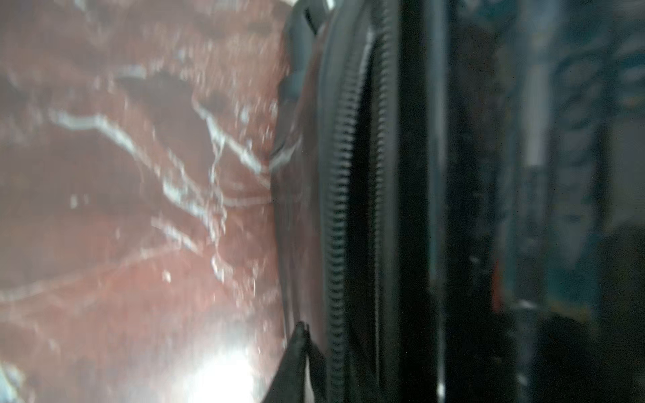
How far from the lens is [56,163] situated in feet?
0.383

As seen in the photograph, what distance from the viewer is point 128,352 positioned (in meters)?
0.130

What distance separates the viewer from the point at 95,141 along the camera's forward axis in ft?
0.405

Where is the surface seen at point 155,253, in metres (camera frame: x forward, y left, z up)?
(0.135, 0.100, -0.030)

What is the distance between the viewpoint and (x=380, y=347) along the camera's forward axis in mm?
54

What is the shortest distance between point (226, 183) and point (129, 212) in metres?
0.054

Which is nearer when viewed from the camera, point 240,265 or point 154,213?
point 154,213

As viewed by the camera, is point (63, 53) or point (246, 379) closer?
point (63, 53)

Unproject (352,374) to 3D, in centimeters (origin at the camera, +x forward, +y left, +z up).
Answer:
(6.7, -0.9, -4.8)

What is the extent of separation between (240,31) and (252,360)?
0.708 feet

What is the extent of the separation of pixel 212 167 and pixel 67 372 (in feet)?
0.416

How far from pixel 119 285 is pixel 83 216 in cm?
4.0

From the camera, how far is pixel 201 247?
0.480 feet

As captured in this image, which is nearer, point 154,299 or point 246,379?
point 154,299

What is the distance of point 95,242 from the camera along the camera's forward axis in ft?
0.405

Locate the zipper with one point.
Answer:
(334, 209)

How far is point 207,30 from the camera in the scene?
14.7cm

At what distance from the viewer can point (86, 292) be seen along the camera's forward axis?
122 mm
